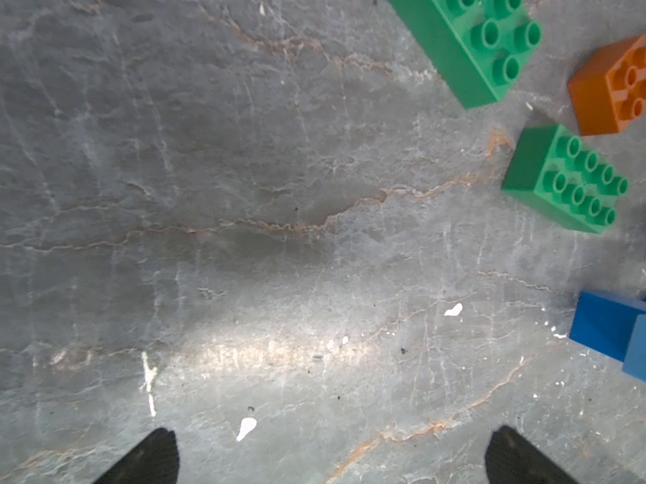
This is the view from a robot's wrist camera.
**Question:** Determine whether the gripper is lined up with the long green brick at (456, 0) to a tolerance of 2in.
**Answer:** no

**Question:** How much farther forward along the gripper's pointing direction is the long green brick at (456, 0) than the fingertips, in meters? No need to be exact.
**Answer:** 0.08m

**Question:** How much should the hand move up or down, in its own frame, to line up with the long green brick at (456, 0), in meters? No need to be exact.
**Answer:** up: 0.11m

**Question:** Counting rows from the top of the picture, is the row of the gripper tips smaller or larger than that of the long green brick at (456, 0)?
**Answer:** larger

